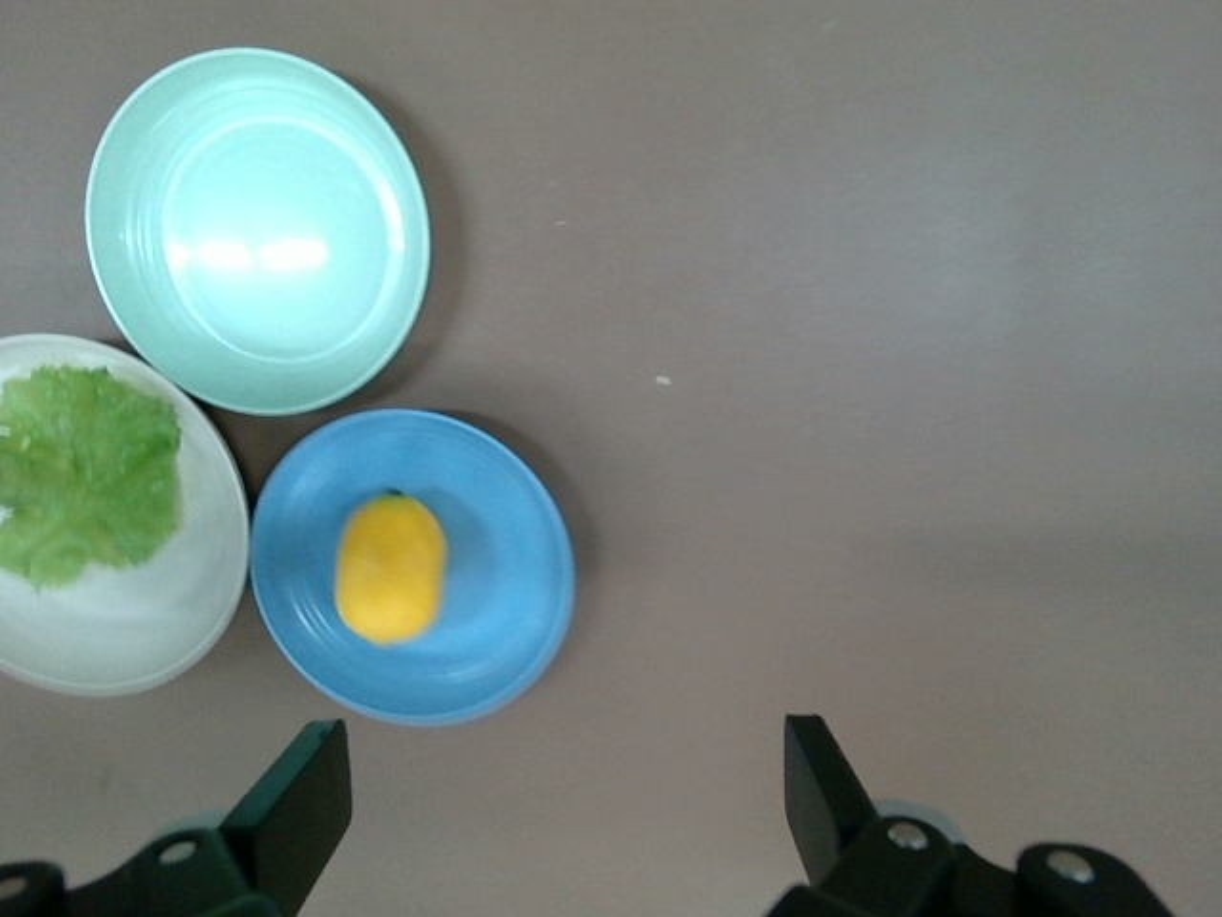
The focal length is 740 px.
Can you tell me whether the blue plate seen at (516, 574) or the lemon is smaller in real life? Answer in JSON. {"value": "lemon"}
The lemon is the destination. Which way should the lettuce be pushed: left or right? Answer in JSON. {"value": "right"}
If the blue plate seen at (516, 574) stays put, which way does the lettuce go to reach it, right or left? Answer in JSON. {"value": "right"}
